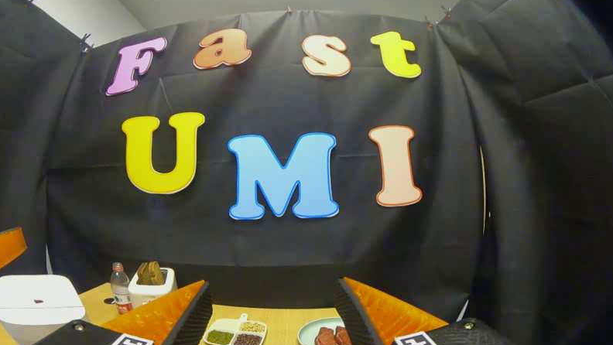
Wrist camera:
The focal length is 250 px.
Depth of the divided dish located at [237, 335] from the viewer? -> 0.514m.
which is nearer, point [147, 285] or point [370, 4] -> Point [147, 285].
Distance from camera to point [450, 191]: does it exceed 1m? True or false? -> False.
Estimate depth: point [303, 182]. -> 0.807m.
Based on this photo, what's the distance between the divided dish located at [237, 335] and point [450, 191]? -> 0.866m.
